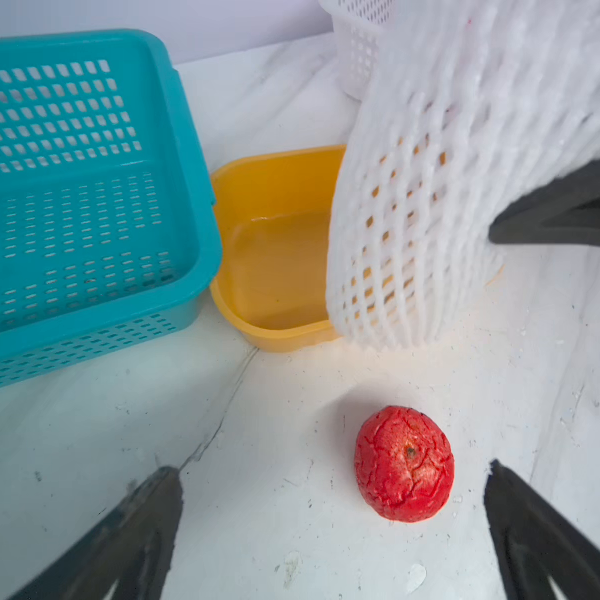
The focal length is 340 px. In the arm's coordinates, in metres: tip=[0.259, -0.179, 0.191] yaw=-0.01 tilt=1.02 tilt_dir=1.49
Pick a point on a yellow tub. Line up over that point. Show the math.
Yellow tub: pixel (275, 190)
Going straight down, the gripper lands at: (312, 505)
Gap right in the picture: about -0.048 m
Gap up in the picture: about 0.244 m
Picture right, in the arm's axes = (cos(yaw), sin(yaw)) = (cos(-0.01), sin(-0.01)) = (1.000, -0.010)
Picture up, in the arm's axes = (-sin(yaw), cos(yaw)) = (0.010, 1.000)
Move = gap right * picture right + gap up * picture up = -0.048 * (1.000, -0.010) + 0.244 * (0.010, 1.000) = (-0.046, 0.244) m
Goal = tip + move = (0.259, -0.179) + (-0.046, 0.244) = (0.213, 0.065) m
Length of the move = sqrt((-0.046)^2 + 0.244^2) = 0.248 m
Already lined up (within 0.02 m)? 0.248 >= 0.02, so no
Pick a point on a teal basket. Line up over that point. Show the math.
Teal basket: pixel (45, 240)
Going straight down, the gripper lands at: (312, 505)
Gap right in the picture: about -0.253 m
Gap up in the picture: about 0.194 m
Picture right, in the arm's axes = (cos(yaw), sin(yaw)) = (cos(-0.01), sin(-0.01)) = (1.000, -0.010)
Picture up, in the arm's axes = (-sin(yaw), cos(yaw)) = (0.010, 1.000)
Move = gap right * picture right + gap up * picture up = -0.253 * (1.000, -0.010) + 0.194 * (0.010, 1.000) = (-0.251, 0.197) m
Goal = tip + move = (0.259, -0.179) + (-0.251, 0.197) = (0.008, 0.018) m
Length of the move = sqrt((-0.251)^2 + 0.197^2) = 0.319 m
Already lined up (within 0.02 m)? 0.319 >= 0.02, so no
